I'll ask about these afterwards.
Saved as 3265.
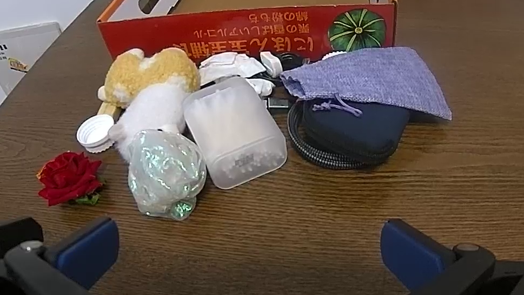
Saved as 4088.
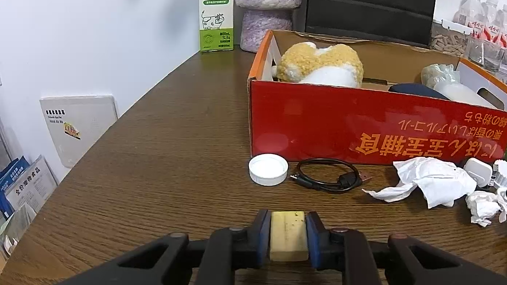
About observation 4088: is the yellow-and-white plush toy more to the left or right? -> Right
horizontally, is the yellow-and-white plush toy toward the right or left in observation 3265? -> Left
